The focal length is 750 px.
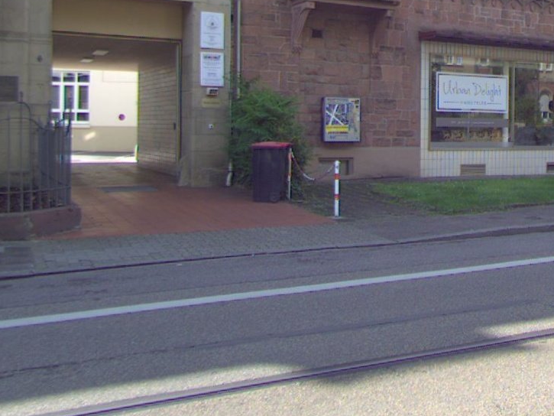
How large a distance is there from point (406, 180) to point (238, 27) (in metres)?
5.16

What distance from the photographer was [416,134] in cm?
1920

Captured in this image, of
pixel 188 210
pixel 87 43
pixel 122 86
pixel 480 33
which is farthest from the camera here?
pixel 122 86

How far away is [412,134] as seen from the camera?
19.1m

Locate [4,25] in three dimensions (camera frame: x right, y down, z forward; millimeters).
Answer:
(-5047, -3376, 15498)

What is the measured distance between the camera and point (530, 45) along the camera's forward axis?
20213mm

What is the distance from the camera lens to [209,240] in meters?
10.3

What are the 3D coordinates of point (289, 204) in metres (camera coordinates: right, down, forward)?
(0.23, -0.06, 13.18)

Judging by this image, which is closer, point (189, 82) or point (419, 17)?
point (189, 82)

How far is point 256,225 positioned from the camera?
1118 centimetres

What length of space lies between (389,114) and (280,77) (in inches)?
118

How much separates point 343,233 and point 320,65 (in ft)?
26.9

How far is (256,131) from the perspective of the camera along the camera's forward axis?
14728 mm

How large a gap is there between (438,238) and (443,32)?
919cm

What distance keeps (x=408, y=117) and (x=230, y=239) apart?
9891 millimetres

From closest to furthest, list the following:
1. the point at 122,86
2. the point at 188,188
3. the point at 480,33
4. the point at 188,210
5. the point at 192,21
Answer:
the point at 188,210 → the point at 188,188 → the point at 192,21 → the point at 480,33 → the point at 122,86

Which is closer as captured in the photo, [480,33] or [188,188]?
[188,188]

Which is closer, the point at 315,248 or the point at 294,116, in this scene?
the point at 315,248

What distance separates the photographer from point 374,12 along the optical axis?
1795cm

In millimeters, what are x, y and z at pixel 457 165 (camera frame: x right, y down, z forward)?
(4771, -1043, 19713)

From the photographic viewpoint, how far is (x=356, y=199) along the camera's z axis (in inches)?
543

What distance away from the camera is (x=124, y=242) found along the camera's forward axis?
10199 mm

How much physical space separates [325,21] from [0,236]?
33.0ft
